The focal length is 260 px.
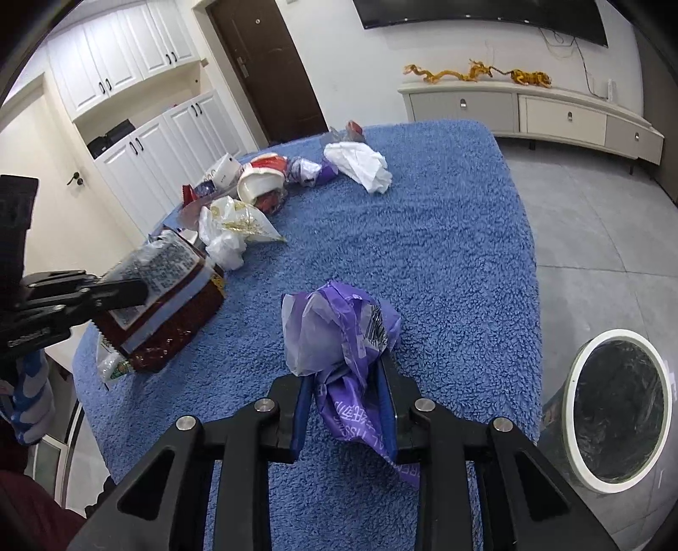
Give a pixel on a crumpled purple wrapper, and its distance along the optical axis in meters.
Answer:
(339,335), 0.095 meters

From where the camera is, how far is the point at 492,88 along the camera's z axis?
854 mm

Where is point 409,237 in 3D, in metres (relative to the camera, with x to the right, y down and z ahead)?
(0.047, -0.037, 0.182)

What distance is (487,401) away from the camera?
0.10 metres

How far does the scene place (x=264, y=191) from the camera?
0.783 ft

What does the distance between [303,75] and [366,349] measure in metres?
2.59

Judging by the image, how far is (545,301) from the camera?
55.9 centimetres

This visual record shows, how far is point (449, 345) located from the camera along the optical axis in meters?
0.12

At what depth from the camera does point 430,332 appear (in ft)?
0.43

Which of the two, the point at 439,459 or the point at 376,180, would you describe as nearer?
the point at 439,459

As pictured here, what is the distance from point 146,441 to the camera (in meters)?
0.13

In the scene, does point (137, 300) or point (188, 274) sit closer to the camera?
point (137, 300)

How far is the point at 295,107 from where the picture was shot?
205.5 centimetres

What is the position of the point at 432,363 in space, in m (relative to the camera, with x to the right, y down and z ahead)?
(0.043, 0.037, 0.121)

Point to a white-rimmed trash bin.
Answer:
(617, 416)

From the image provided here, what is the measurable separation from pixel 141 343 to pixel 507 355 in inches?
9.41

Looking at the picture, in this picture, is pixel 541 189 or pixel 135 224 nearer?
pixel 541 189

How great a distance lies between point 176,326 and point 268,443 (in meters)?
0.15

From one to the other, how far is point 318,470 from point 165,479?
0.253 feet
